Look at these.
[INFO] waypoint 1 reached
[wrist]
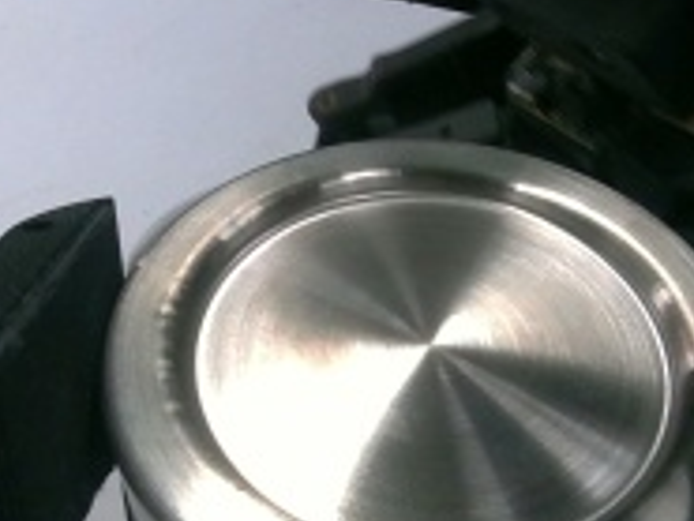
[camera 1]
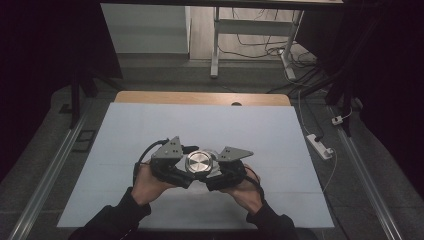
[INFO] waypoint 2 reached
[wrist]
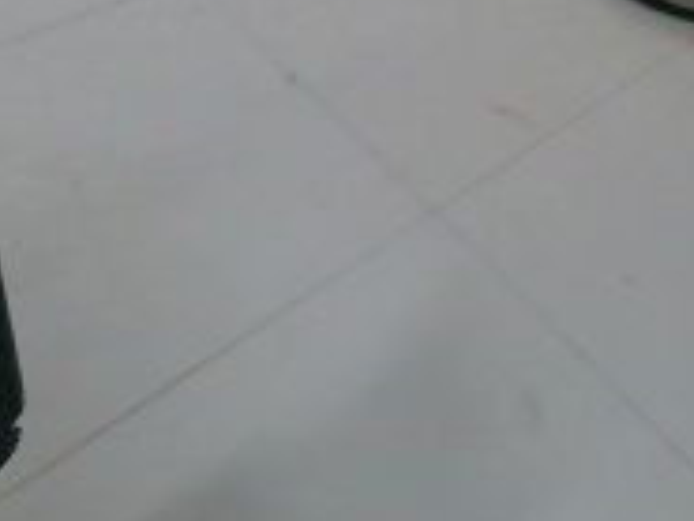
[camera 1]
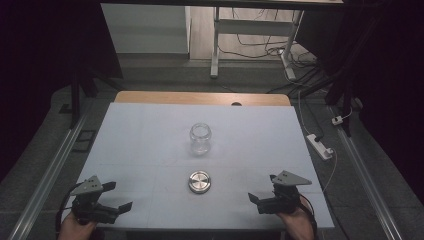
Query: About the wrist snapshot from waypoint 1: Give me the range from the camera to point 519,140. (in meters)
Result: 0.170
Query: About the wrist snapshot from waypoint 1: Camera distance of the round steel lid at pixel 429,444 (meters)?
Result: 0.082
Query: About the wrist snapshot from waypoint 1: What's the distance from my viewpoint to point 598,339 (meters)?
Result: 0.091
